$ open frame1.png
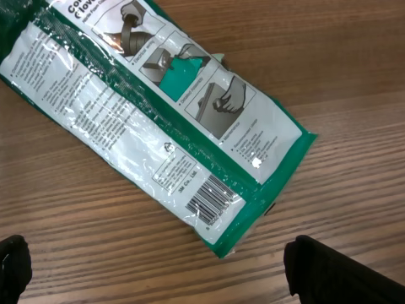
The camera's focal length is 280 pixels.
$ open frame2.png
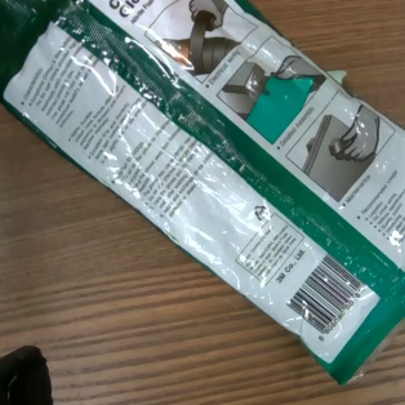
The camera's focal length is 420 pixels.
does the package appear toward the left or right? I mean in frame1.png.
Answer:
Left
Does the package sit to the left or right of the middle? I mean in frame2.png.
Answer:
Right
